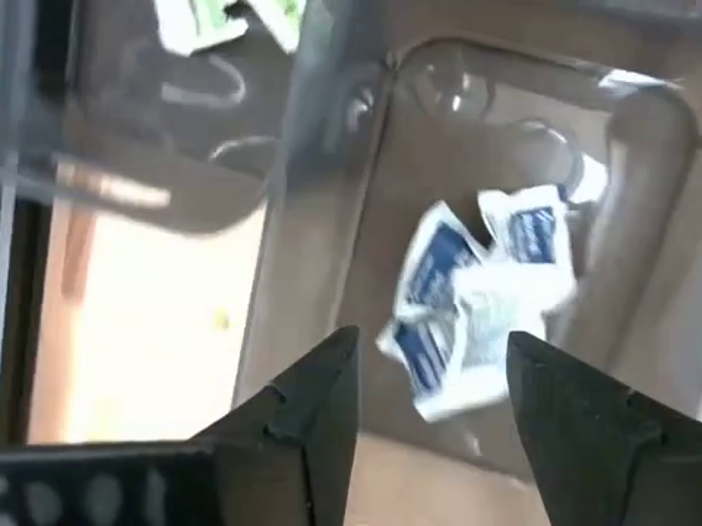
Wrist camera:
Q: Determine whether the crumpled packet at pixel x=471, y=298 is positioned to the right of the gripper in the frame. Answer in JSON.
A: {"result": true}
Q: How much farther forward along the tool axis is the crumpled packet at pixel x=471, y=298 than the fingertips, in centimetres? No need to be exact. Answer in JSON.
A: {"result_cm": 8}
